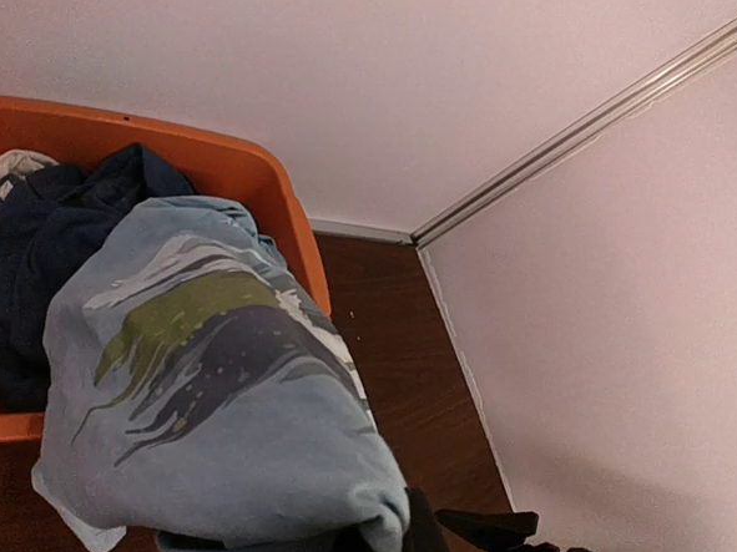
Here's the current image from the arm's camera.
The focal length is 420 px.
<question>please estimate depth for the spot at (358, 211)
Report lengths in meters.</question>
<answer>Estimated at 0.674 meters.</answer>
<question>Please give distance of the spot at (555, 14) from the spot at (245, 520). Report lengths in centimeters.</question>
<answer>I get 52.7 centimeters.</answer>
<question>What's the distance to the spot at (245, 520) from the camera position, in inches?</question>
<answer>Somewhere near 2.9 inches.</answer>
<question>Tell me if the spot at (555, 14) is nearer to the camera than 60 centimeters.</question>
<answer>yes</answer>
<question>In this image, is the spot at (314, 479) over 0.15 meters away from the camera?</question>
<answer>no</answer>
